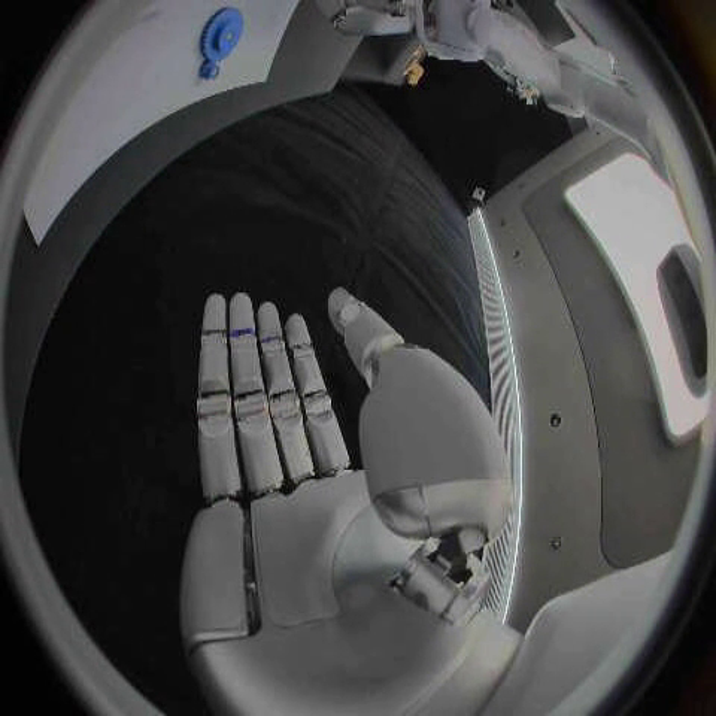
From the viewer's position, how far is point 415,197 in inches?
61.00

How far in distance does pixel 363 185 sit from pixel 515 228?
2.123m

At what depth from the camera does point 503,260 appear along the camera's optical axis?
75.12 inches

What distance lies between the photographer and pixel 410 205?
1.448 metres

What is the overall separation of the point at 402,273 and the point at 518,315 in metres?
1.440

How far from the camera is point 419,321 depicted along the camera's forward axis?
112.1cm

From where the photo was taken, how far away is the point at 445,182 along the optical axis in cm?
247.6

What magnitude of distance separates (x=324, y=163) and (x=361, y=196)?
0.275 metres

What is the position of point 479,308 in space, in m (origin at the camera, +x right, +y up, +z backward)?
(1.382, 0.424, -1.883)

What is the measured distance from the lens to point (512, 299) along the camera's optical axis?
1.691 m

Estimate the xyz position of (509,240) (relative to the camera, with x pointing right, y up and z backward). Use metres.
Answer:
(1.960, 1.157, -1.874)

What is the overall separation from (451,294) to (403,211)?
0.655 meters

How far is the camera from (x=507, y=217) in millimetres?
1949

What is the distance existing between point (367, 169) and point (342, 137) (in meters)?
0.278

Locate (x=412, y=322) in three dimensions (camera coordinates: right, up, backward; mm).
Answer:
(337, 151, -1074)

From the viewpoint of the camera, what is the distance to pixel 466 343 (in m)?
1.441

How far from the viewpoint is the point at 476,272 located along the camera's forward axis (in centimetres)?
217.7

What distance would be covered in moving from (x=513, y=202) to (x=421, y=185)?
1.491m
